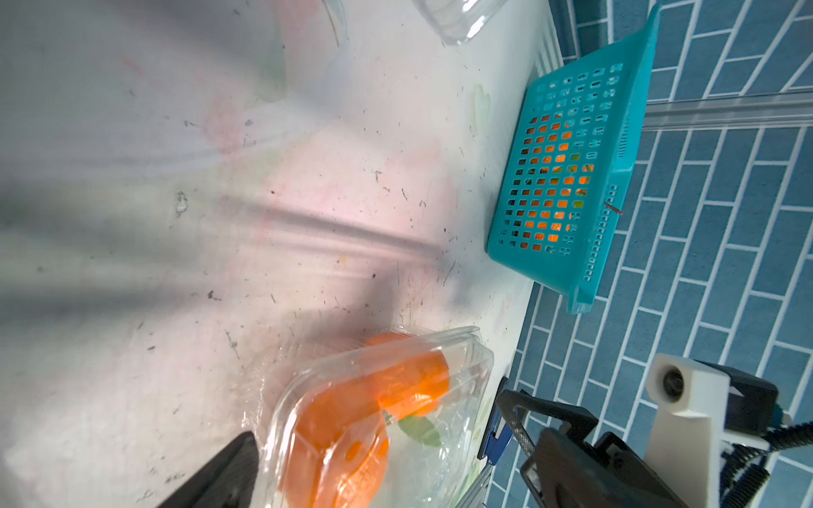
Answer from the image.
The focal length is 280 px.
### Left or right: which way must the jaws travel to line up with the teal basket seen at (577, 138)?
Right.

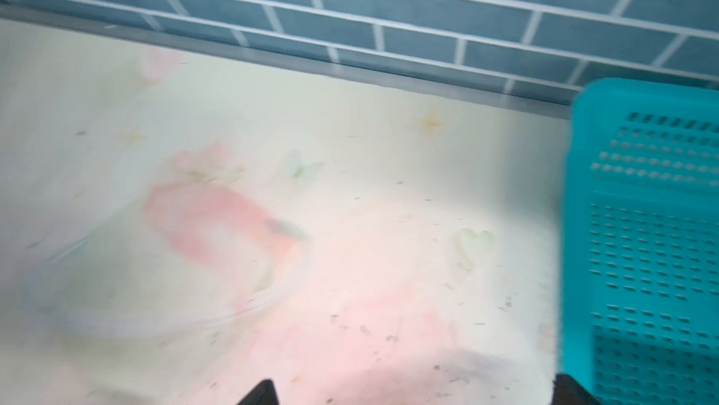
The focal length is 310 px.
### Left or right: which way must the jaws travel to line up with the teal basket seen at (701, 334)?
Right.

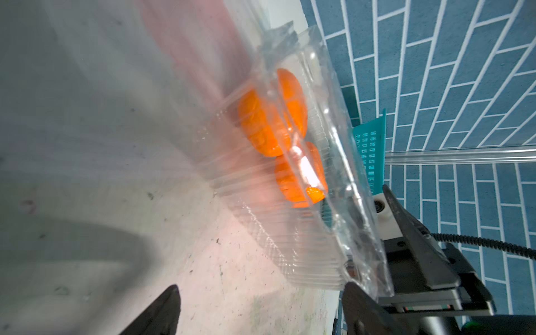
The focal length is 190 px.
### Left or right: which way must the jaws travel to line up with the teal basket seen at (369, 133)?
Right.

